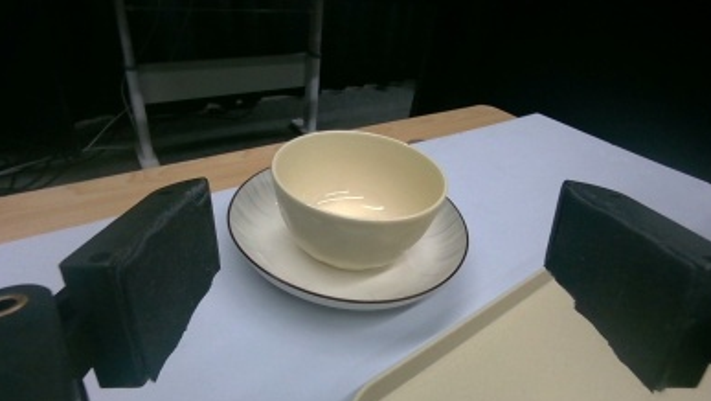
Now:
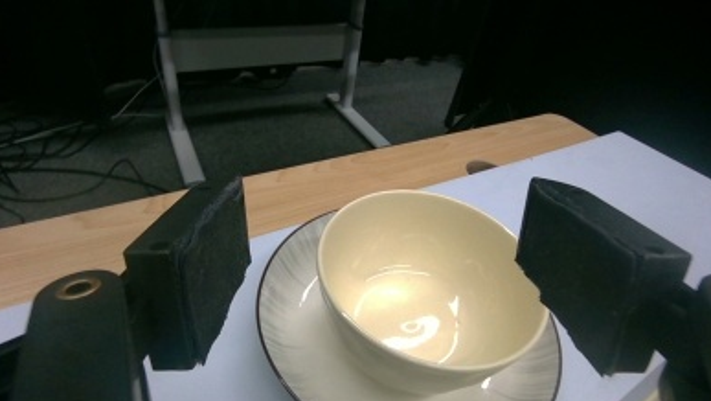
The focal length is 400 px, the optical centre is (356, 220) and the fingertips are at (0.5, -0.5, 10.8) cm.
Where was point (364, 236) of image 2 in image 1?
[314, 164]
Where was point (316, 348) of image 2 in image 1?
[279, 252]
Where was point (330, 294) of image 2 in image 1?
[289, 193]
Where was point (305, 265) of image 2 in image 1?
[266, 199]
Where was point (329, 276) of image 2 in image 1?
[286, 184]
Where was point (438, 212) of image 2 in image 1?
[375, 147]
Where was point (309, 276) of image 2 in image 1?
[269, 207]
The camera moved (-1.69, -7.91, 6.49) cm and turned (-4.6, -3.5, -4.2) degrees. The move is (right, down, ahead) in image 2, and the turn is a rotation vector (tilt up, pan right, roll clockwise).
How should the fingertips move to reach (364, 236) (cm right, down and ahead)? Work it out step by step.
In image 1: (314, 164)
Lens distortion: small
With the camera's turn undone = (314, 164) rotated by (4.6, 3.5, 4.2) degrees = (344, 129)
Parallax in y = 129 - 236 = -107 px
Pixels from centre = 129 - 220 = -91 px
Depth = (focal length * move down - pixels from centre * move ahead) / parallax = (400 * (-7.91) - (-91) * 6.49) / (-107) = (-3164 - (-590.59)) / (-107) = -2573.41 / (-107) = 24.1 cm
Right of the camera = (x - centre x) * depth / focal length = (364 - 356) * 24.1 / 400 = 0.5 cm
Down from the camera = (y - centre y) * depth / focal length = (236 - 220) * 24.1 / 400 = 1.0 cm
From the fingertips = (right, down, depth) - fingertips = (0.5, 1.0, 24.1) - (0.5, -0.5, 10.8) = (0.0, 1.5, 13.3) cm
Between the fingers? no
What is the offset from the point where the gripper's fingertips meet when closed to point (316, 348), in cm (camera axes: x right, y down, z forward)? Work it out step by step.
In image 1: (279, 252)
Lens distortion: small
With the camera's turn undone = (279, 252) rotated by (4.6, 3.5, 4.2) degrees = (303, 215)
Parallax in y = 215 - 348 = -133 px
Pixels from centre = 215 - 220 = -5 px
Depth = (focal length * move down - pixels from centre * move ahead) / parallax = (400 * (-7.91) - (-5) * 6.49) / (-133) = (-3164 - (-32.45)) / (-133) = -3131.55 / (-133) = 23.5 cm
Right of the camera = (x - centre x) * depth / focal length = (316 - 356) * 23.5 / 400 = -2.4 cm
Down from the camera = (y - centre y) * depth / focal length = (348 - 220) * 23.5 / 400 = 7.5 cm
From the fingertips = (right, down, depth) - fingertips = (-2.4, 7.5, 23.5) - (0.5, -0.5, 10.8) = (-2.9, 8.0, 12.7) cm
Between the fingers? no
